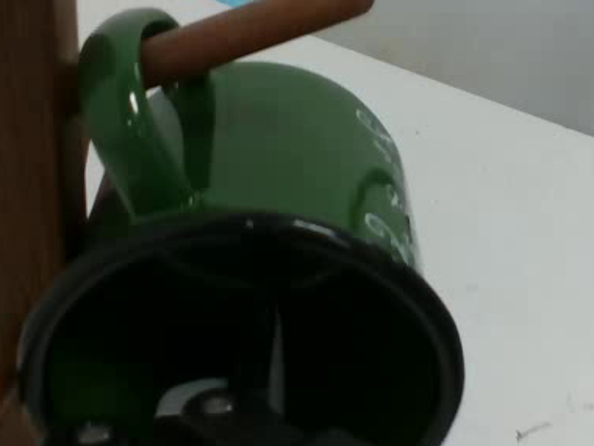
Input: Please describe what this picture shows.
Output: The picture shows a close view of a green mug with a dark rim hanging by its handle from a brown wooden peg, with a white surface behind it.
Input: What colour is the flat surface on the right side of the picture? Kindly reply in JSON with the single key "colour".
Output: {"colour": "white"}
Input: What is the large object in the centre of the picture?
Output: It is a green mug with a dark rim.
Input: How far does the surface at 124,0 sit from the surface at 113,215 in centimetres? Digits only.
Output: 51.4
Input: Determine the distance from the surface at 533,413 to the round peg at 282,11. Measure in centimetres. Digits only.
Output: 34.6
